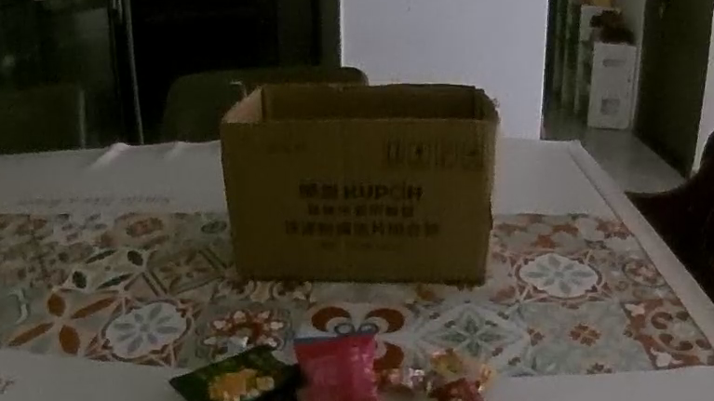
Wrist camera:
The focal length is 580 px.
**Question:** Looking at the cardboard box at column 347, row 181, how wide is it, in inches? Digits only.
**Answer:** 8.9

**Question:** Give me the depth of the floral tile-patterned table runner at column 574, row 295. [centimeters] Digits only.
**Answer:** 50.0

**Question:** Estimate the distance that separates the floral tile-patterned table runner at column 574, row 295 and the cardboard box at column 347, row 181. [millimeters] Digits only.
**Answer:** 222

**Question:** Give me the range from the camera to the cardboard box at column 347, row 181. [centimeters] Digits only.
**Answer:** 46.4

